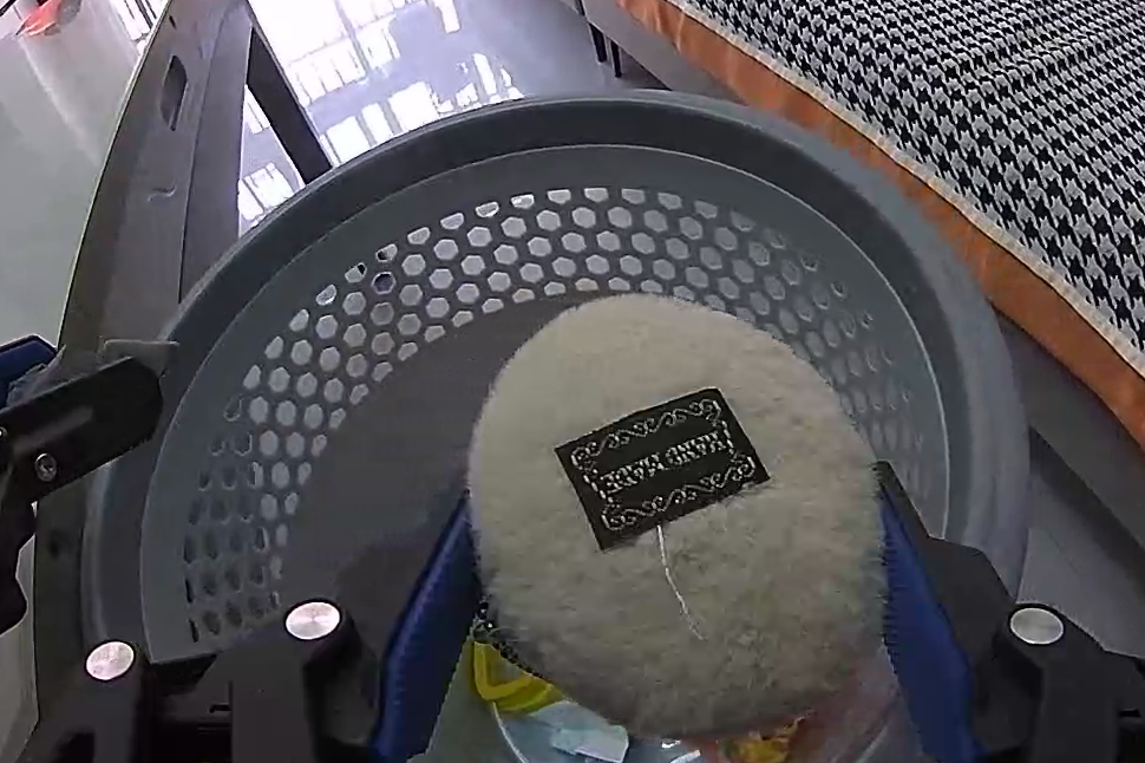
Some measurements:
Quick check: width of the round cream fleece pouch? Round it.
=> Approximately 0.06 m.
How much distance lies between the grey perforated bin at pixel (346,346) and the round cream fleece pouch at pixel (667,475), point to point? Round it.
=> Approximately 0.22 m.
